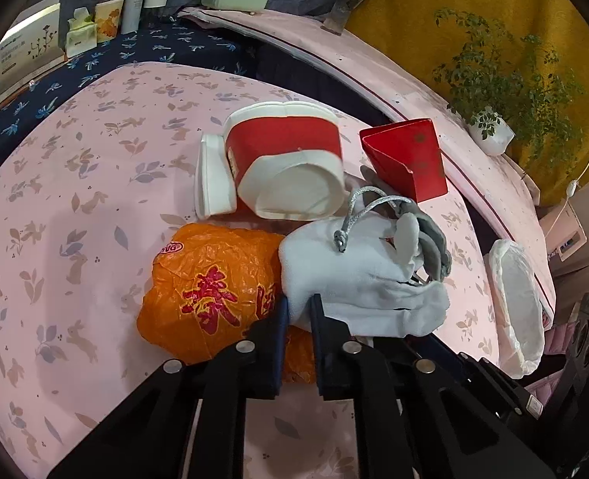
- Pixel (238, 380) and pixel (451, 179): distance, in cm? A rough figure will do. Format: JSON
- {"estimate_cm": 46}
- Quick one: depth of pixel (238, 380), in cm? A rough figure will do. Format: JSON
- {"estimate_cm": 6}
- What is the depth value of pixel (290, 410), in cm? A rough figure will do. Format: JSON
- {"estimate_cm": 12}
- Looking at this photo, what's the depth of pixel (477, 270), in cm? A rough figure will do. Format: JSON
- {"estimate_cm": 25}
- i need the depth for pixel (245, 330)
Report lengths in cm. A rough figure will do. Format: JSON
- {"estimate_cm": 11}
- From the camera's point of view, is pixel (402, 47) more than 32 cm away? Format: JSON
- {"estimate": true}
